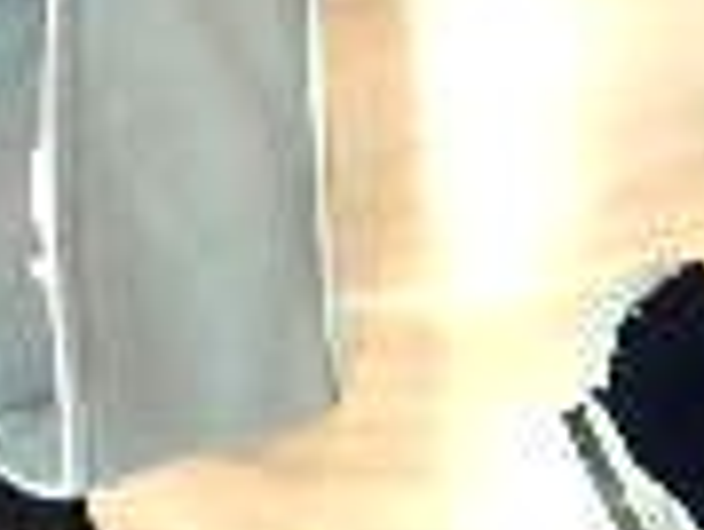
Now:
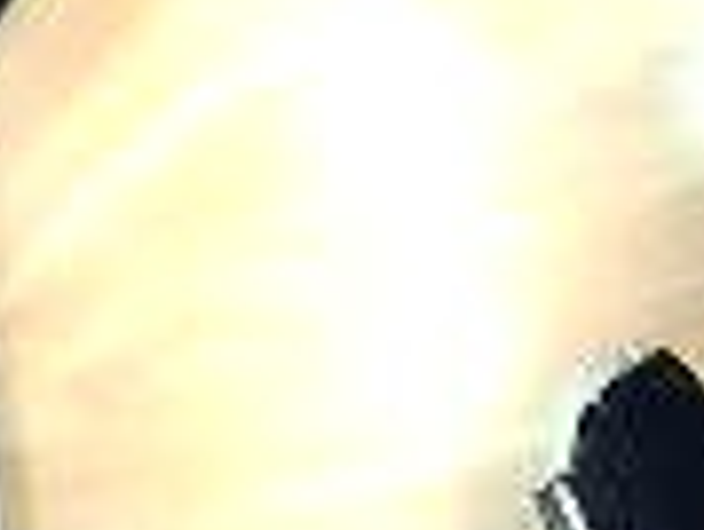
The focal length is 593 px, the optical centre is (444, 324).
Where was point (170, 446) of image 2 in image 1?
out of view
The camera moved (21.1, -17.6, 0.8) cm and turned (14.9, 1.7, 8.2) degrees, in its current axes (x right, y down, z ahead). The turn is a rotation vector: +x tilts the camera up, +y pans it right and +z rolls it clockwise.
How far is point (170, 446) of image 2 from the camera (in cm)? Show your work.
Same point in image 1: out of view, so can't triangulate
Estimated depth ≈ 23.6 cm
